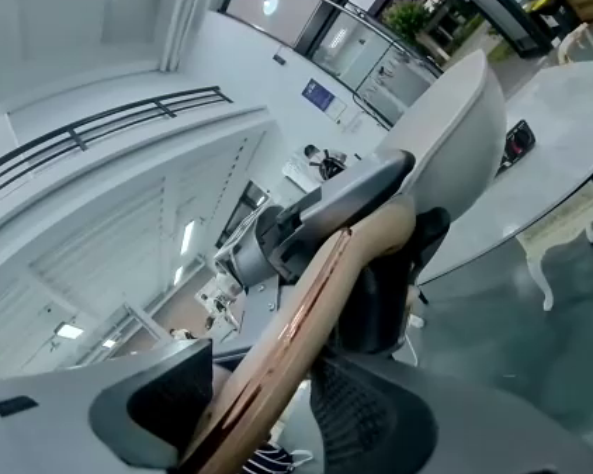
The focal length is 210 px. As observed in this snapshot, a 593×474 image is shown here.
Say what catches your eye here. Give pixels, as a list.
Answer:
- stove (517, 141)

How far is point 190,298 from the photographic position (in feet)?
16.496

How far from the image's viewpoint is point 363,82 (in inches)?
87.95

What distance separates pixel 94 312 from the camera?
239.1 cm

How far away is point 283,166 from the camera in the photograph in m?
3.315

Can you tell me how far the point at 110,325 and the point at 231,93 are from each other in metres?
3.439

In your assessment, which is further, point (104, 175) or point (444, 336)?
point (104, 175)

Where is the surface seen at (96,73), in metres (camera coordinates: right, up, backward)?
(-2.649, 2.345, -1.723)

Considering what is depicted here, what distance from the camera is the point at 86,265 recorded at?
1718mm

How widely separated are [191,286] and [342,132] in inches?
198.49

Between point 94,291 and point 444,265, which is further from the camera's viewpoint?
point 94,291

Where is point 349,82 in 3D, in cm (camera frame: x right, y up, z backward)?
(73.9, 200.2, -244.6)

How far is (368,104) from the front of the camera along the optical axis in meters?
2.432

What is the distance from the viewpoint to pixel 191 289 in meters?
5.159

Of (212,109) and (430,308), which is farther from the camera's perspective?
(212,109)

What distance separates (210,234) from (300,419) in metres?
4.470

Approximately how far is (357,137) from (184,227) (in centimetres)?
274.6

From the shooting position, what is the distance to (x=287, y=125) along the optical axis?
289.7 cm
